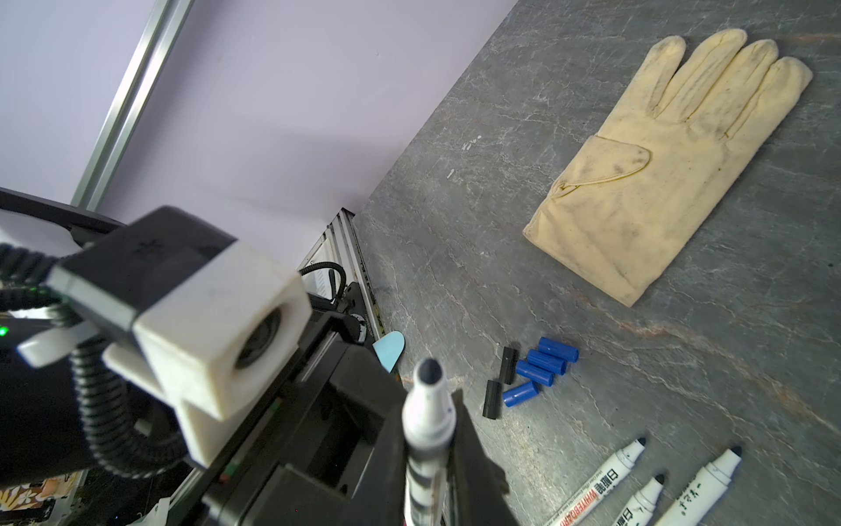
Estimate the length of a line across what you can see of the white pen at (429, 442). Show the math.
Physical span ≈ 1.1 cm
Edge pixels: (406, 442), (451, 442)
Span in the image = 451 − 406 = 45 px
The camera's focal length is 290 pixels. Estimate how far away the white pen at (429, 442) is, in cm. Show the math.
Depth = focal length × physical span / span in the image = 290 × 1.1 / 45 = 7.1 cm
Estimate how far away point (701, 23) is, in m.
0.301
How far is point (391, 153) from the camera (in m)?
0.656
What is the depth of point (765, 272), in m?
0.214
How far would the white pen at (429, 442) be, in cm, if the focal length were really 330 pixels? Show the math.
Depth = focal length × physical span / span in the image = 330 × 1.1 / 45 = 8.1 cm
